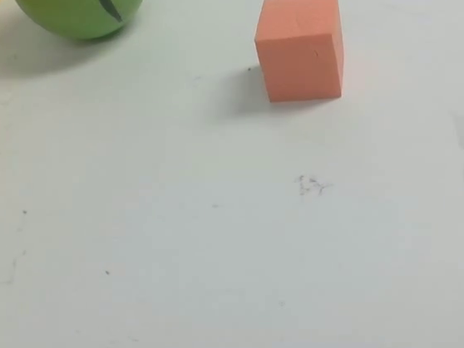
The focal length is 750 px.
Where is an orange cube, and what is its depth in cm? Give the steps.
Pixel: (298, 29)
Opposite edges: (257, 53), (342, 43)
Size in pixels = √((342 − 257)² + (53 − 43)²) = 86 px
Physical size ≈ 3.6 cm
Distance from the camera = focal length × physical size / size in pixels = 750 × 3.6 / 86 = 31.4 cm
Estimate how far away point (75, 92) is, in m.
0.392
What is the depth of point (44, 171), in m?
0.353
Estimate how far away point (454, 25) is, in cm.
35.2
